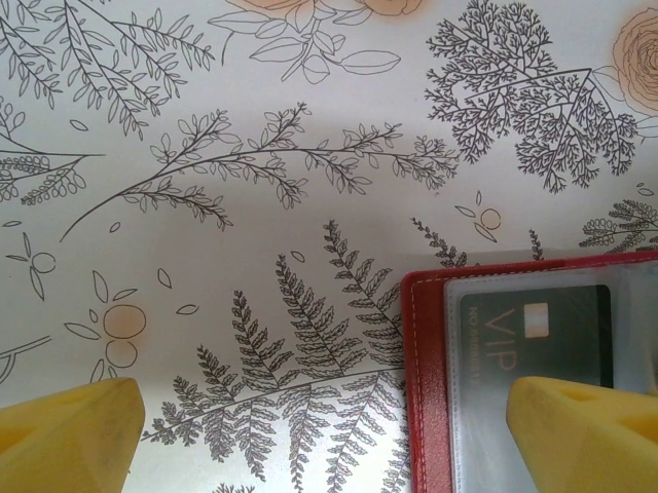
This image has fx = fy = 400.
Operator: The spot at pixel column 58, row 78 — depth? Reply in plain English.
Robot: The spot at pixel column 58, row 78 sits about 4.9 in away.
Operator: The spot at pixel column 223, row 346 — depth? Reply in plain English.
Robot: The spot at pixel column 223, row 346 sits about 5.1 in away.
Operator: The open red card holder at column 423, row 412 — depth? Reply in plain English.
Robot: The open red card holder at column 423, row 412 sits about 5.1 in away.
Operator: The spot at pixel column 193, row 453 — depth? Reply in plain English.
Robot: The spot at pixel column 193, row 453 sits about 5.0 in away.
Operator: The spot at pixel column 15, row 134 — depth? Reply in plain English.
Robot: The spot at pixel column 15, row 134 sits about 4.8 in away.
